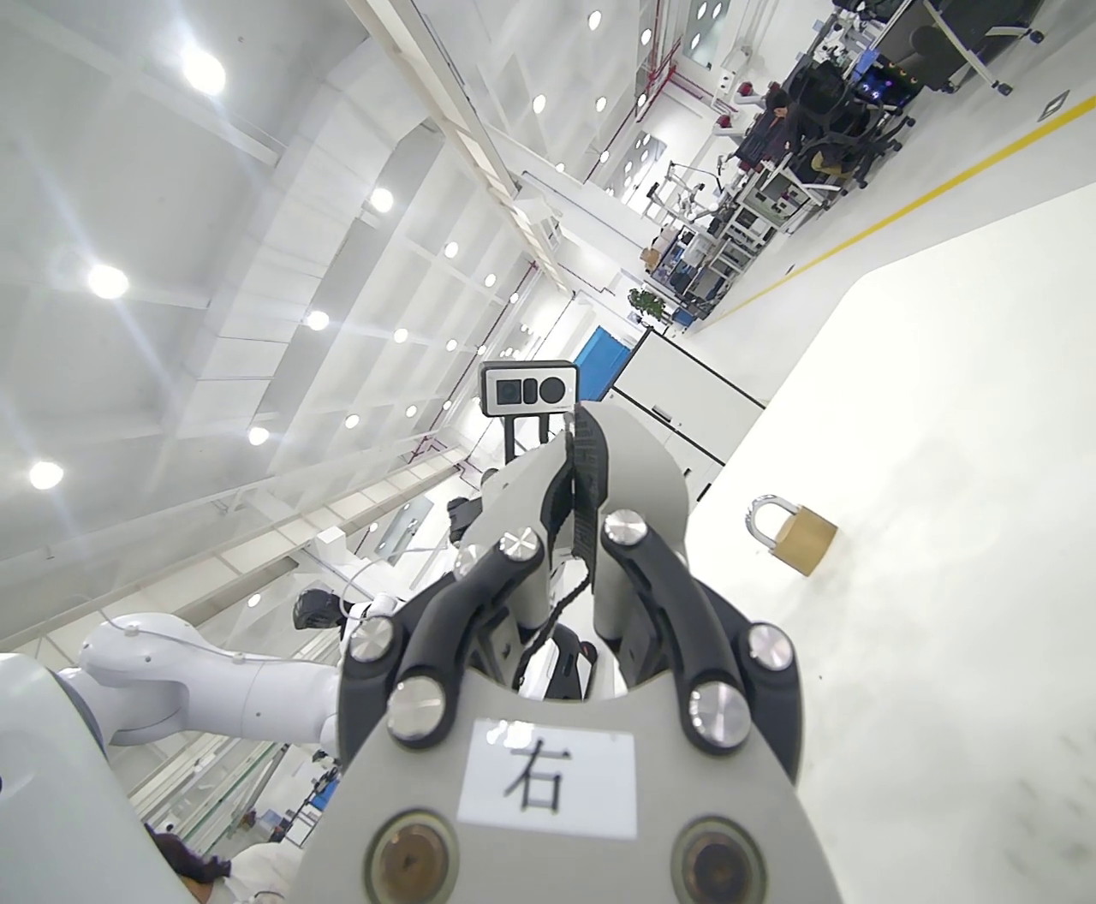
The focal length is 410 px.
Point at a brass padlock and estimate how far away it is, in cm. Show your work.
Position in the image: (805, 538)
Endpoints: (772, 554), (802, 507)
Span in pixels = sqrt((802 - 772)^2 + (554 - 507)^2) = 56 px
Actual span ≈ 4.1 cm
Depth = focal length * actual span / span in pixels = 410 * 4.1 / 56 = 30.0 cm
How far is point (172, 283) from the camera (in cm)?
257.1
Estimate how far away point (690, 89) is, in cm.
534.0
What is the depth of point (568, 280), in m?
6.06
